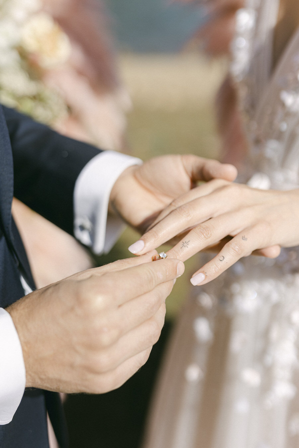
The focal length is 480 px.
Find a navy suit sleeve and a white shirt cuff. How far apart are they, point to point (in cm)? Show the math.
Navy suit sleeve: at (46, 168), depth ~ 50.5 cm
White shirt cuff: at (99, 200), depth ~ 49.5 cm
Offset in the image plane ~ 6.7 cm
Depth offset = 50.5 - 49.5 = 1.0 cm
Distance = sqrt(offset in the image plane**2 + depth offset**2) = sqrt(6.7**2 + 1.0**2) = 6.8 cm
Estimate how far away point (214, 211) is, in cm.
42.4
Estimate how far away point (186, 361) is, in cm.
64.6
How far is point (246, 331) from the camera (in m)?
0.59
